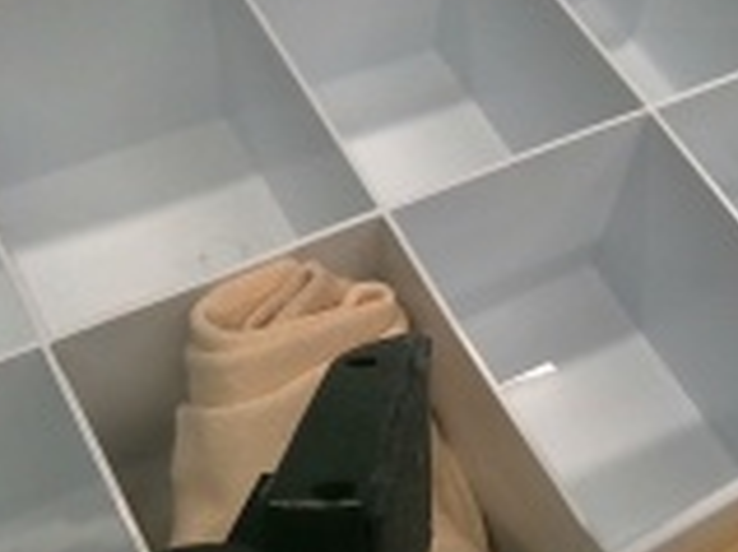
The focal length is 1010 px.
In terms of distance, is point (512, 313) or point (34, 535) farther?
point (512, 313)

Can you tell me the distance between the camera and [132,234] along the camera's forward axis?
9.67 inches

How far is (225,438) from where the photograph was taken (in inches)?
6.43

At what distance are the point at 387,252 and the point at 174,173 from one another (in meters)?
0.087

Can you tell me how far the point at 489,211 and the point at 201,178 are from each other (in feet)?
0.275

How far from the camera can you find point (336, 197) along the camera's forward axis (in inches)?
8.15

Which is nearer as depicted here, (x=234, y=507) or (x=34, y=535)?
(x=234, y=507)

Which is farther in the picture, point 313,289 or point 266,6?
point 266,6

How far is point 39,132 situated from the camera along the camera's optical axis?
9.57 inches

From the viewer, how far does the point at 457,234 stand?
0.203 metres

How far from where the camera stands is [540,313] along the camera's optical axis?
9.37 inches

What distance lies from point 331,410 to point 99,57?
6.57 inches

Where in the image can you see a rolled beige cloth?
[276,433]

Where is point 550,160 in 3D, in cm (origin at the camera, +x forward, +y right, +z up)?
(19.9, 3.6, 2.3)

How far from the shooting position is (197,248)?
24.4 centimetres

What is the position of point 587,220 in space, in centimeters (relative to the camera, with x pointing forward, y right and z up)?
(22.6, 5.0, 1.3)

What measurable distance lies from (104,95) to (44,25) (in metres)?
0.025

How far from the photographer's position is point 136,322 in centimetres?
17.5
